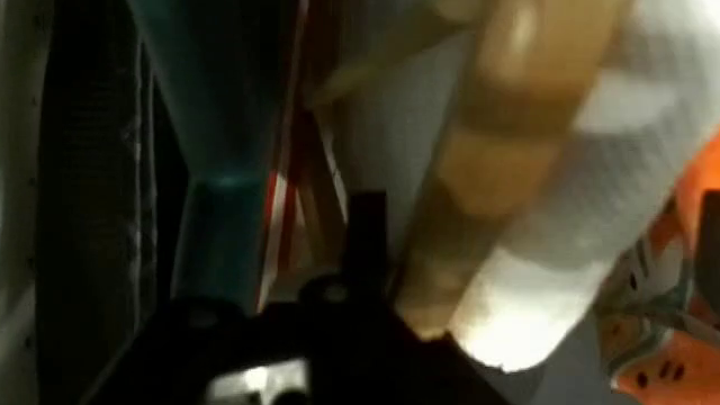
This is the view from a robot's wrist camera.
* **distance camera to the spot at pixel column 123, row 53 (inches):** 11
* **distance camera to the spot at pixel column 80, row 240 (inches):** 11
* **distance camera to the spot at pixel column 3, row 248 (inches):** 12
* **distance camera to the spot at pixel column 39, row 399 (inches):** 13
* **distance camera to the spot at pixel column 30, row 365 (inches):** 13
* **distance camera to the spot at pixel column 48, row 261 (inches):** 12
